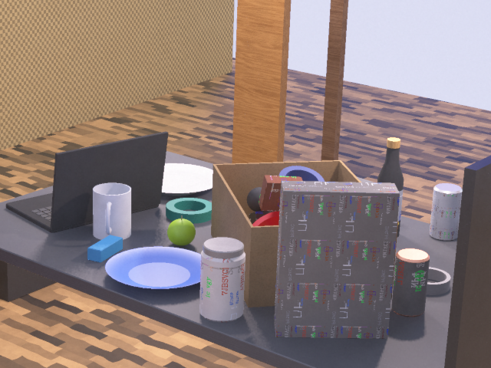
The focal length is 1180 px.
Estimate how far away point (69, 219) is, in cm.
268.7
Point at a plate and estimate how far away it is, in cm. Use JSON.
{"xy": [156, 267], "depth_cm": 249.4}
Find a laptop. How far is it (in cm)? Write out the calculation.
Position in the image: (93, 171)
Edges: (6, 204), (164, 165)
Size in the image = √((164 − 6)² + (204 − 165)²) = 163 px
Actual size ≈ 38.8 cm
Depth = focal length × actual size ÷ size in the image = 1180 × 38.8 ÷ 163 = 280.9 cm
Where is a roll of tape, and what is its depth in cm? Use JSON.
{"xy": [189, 205], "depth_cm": 284.8}
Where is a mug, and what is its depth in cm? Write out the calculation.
Position in the image: (111, 210)
Edges: (93, 211), (130, 211)
Size in the image = 130 − 93 = 37 px
Actual size ≈ 8.4 cm
Depth = focal length × actual size ÷ size in the image = 1180 × 8.4 ÷ 37 = 267.9 cm
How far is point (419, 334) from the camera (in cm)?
224.4
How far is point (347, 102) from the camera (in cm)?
737.4
